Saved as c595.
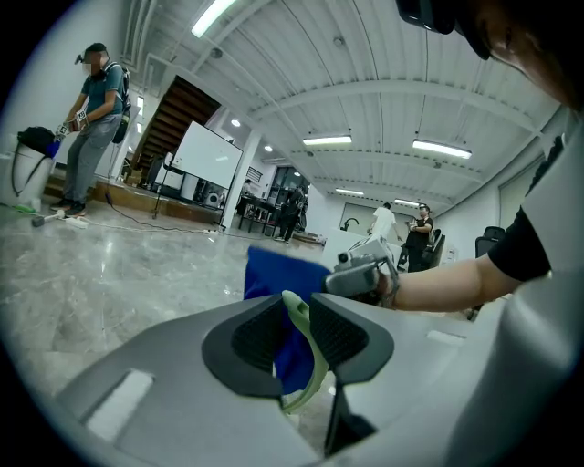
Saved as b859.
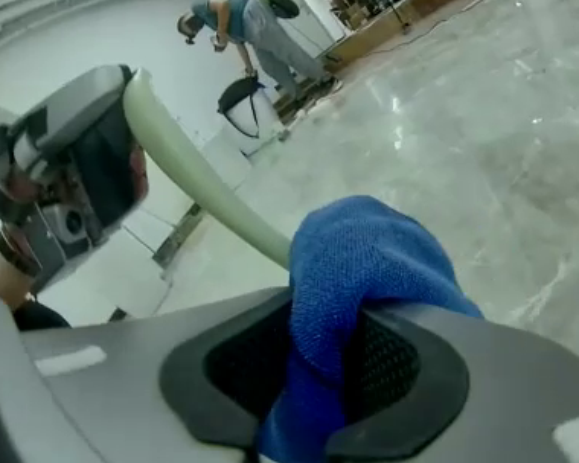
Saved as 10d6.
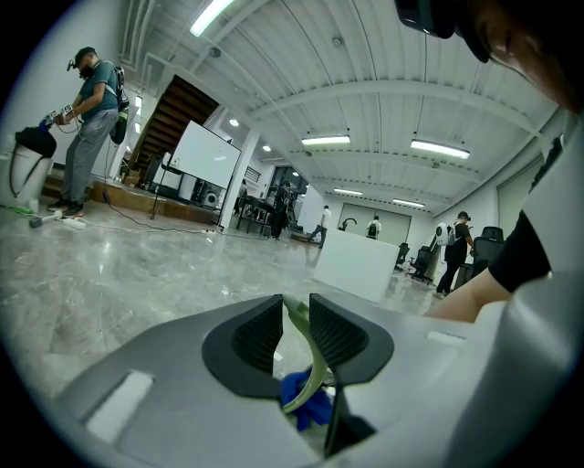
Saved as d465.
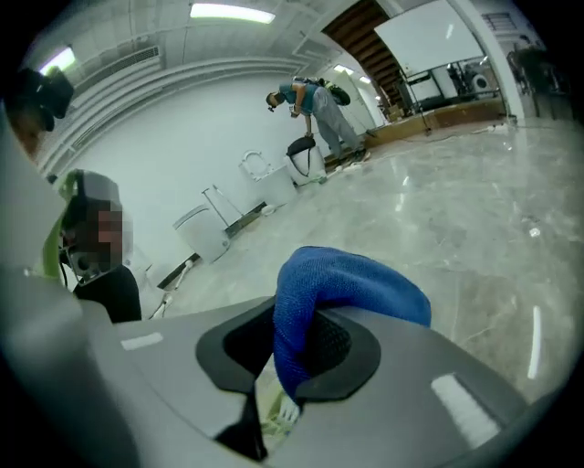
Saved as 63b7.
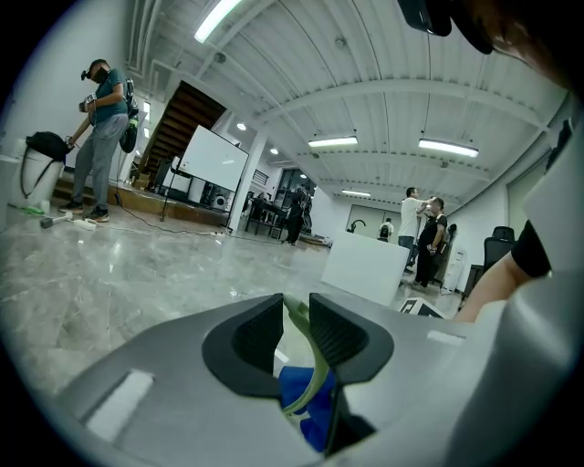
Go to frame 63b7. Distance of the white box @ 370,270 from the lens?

114 cm

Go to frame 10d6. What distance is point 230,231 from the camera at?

263 cm

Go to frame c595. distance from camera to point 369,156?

292 cm

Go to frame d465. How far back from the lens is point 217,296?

59 cm

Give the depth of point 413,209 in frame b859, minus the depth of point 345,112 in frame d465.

-274 cm

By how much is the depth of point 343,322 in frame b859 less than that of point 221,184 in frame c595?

229 cm

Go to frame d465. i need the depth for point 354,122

323 cm

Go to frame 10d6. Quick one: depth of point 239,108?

232 cm

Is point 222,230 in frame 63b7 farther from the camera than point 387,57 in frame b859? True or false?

True

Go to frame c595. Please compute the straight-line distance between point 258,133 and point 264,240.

264 cm

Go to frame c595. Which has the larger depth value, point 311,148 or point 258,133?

Point 311,148

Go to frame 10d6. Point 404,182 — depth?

355 cm

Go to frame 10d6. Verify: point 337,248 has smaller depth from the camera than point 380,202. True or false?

True

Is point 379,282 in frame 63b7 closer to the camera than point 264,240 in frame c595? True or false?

True

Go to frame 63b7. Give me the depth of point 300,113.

241 cm

